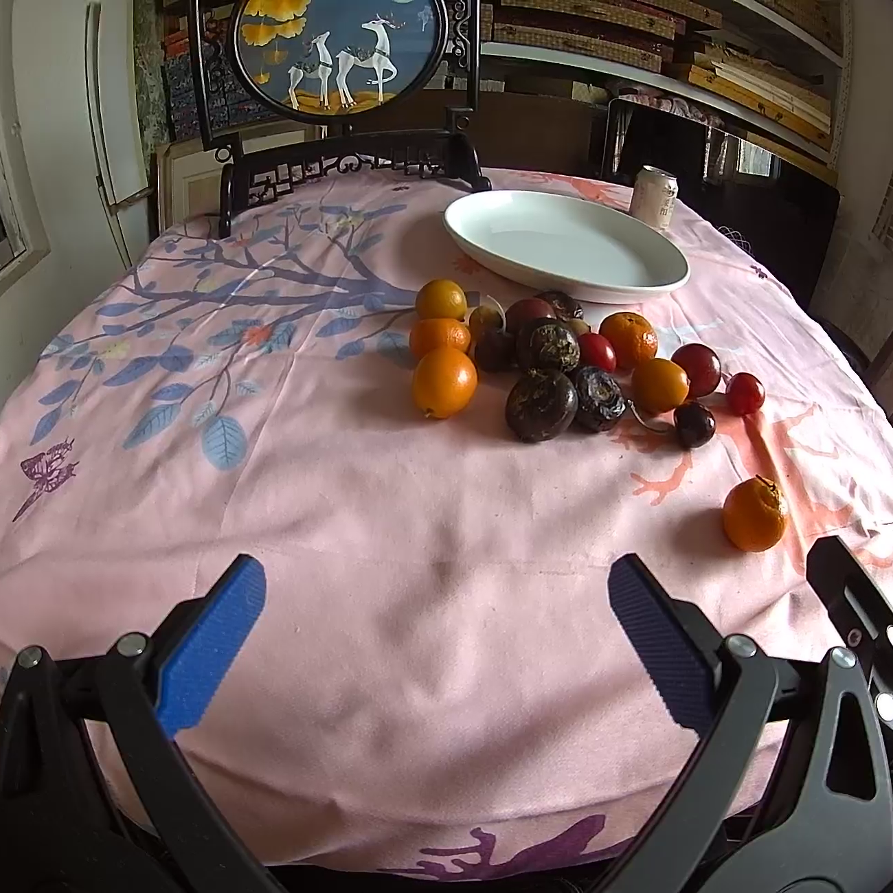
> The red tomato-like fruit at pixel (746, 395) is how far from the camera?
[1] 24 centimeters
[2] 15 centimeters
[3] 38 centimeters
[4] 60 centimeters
1
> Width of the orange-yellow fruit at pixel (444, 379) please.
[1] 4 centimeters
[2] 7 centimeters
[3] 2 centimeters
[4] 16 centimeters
1
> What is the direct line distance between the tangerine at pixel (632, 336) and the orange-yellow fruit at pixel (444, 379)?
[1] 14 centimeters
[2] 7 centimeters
1
